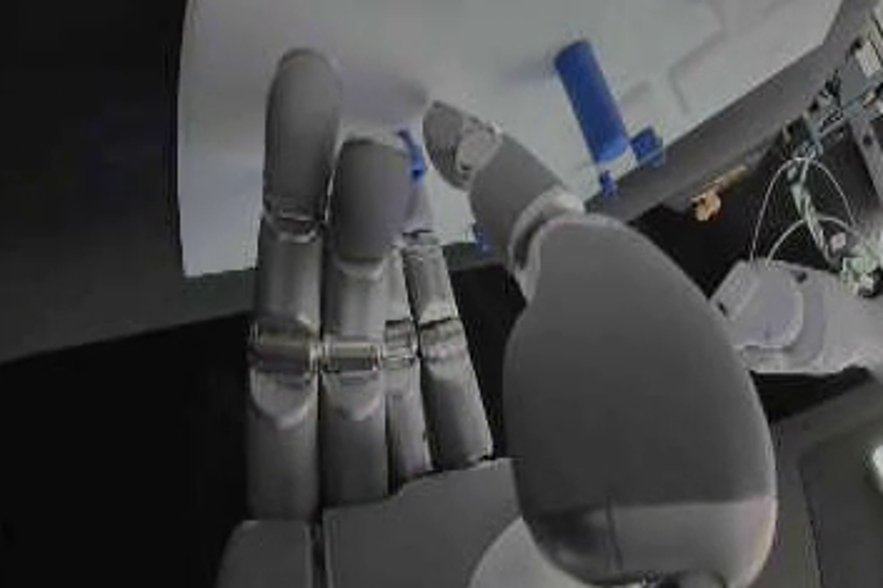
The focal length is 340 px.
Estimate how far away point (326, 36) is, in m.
0.084
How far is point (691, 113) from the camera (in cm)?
26.8
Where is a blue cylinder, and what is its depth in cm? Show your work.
Location: (591, 101)
Edges: (570, 47), (614, 156)
Size in the image = √((614 - 570)² + (156 - 47)²) = 118 px
Actual size ≈ 4.1 cm
Distance from the camera = focal length · actual size / size in the image = 340 · 4.1 / 118 = 11.8 cm
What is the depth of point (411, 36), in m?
0.098
